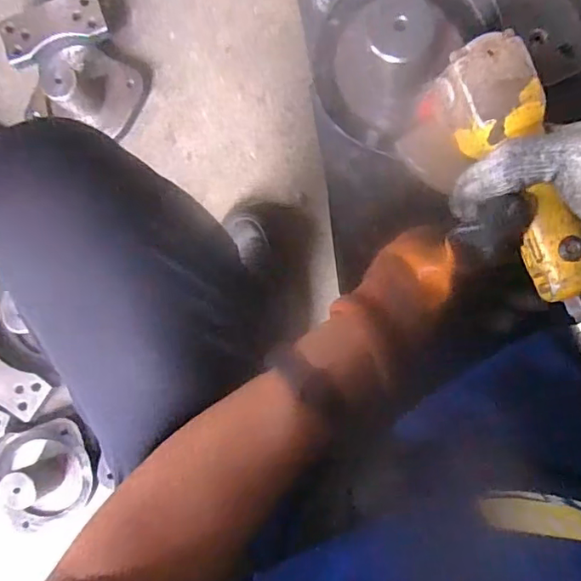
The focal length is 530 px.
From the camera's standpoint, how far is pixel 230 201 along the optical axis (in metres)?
0.78

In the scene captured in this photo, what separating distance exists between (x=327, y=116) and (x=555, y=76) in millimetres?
180

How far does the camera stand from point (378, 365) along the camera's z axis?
0.31 metres

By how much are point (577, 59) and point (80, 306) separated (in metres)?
0.39

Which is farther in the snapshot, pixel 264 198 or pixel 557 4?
pixel 264 198

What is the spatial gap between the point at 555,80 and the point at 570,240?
0.544ft

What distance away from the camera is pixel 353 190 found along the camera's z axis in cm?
45.8

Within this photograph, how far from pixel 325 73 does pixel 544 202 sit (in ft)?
0.75

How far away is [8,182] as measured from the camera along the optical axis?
0.31 metres

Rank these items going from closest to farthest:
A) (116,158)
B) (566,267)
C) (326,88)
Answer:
(566,267)
(116,158)
(326,88)

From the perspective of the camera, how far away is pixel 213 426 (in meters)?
0.31

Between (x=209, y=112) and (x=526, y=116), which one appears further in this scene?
(x=209, y=112)

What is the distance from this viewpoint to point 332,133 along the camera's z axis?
1.499ft

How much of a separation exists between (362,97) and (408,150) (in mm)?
85

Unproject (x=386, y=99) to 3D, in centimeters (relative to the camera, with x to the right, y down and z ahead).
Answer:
(8.1, -15.3, 44.1)

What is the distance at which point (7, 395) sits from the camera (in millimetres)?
767

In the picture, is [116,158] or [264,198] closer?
[116,158]

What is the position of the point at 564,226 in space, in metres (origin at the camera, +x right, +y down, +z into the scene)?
(0.162, -0.037, 0.298)

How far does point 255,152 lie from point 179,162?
0.11m

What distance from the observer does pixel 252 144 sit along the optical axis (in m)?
0.80

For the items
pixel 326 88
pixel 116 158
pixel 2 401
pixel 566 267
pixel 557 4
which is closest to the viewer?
pixel 566 267

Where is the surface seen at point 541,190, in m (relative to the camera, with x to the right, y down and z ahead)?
(0.147, -0.058, 0.298)

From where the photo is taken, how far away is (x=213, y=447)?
0.977 feet
